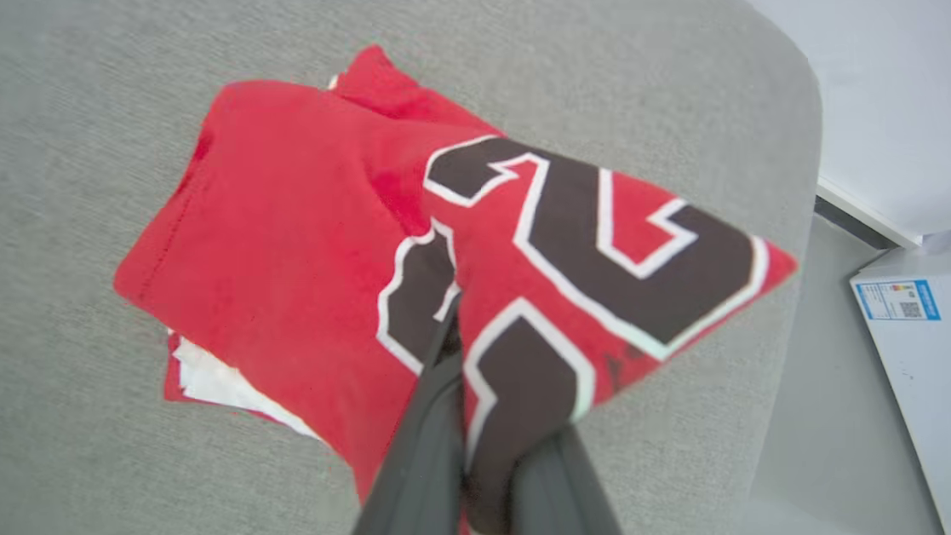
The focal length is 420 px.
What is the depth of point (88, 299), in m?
0.186
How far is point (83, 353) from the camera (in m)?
0.185
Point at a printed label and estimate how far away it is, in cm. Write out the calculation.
Pixel: (899, 301)
Edge pixels: (861, 299), (934, 299)
Apparent size = 934 - 861 = 73 px
Real size ≈ 12.2 cm
Distance = focal length × real size / apparent size = 420 × 12.2 / 73 = 70.2 cm
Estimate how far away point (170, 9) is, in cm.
20.1
